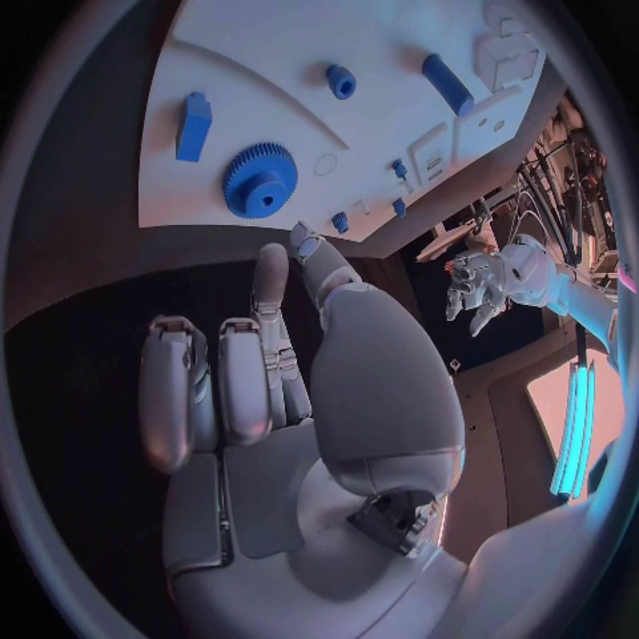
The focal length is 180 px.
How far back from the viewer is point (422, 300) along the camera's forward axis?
2.608 m

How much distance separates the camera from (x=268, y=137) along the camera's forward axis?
0.313ft

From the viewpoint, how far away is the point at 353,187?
190 millimetres

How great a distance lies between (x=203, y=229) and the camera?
14.4 cm

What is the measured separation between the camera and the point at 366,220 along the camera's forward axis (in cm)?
29.7

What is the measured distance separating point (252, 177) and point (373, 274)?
1436 millimetres

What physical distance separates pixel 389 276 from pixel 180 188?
193.9cm

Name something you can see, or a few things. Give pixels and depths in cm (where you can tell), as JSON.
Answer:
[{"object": "gear", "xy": [260, 180], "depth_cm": 10.7}, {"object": "blue block", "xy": [195, 127]}]

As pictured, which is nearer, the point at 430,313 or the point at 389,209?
the point at 389,209

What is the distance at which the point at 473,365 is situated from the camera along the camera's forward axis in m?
2.315

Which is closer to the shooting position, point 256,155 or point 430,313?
point 256,155

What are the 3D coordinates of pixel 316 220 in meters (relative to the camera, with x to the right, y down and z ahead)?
(0.001, -0.108, 0.229)

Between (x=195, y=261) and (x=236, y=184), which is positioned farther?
(x=195, y=261)

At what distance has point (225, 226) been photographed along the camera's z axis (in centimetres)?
15.9

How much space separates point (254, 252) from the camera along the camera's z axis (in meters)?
0.238

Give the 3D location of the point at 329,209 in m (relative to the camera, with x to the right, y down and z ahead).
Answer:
(0.019, -0.115, 0.217)

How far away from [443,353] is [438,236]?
1.845m

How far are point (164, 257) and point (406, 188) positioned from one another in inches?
12.42
